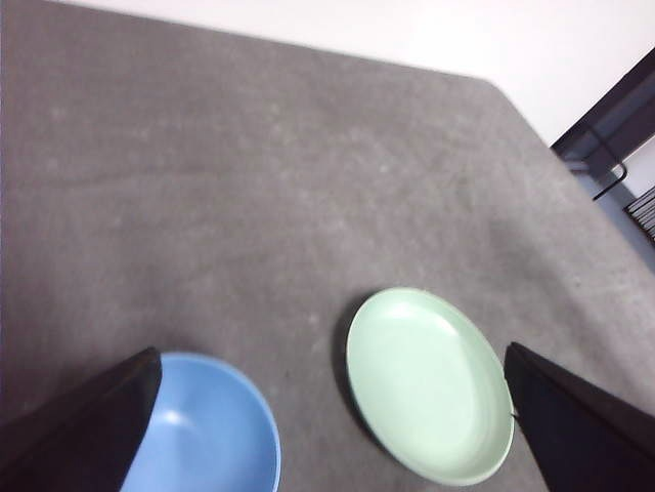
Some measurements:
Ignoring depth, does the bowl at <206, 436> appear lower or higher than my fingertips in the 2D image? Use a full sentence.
In the 2D image, the bowl at <206, 436> appears lower than the fingertips.

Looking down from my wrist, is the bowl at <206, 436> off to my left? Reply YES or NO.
YES.

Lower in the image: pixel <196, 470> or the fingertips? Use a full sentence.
In the image, pixel <196, 470> appears lower than the fingertips.

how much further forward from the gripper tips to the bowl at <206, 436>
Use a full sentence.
The axial distance from the jaws to the bowl at <206, 436> is 17.7cm.

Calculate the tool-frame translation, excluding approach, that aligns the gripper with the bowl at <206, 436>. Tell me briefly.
You'd move 9.9cm to the left and 18.8cm down.

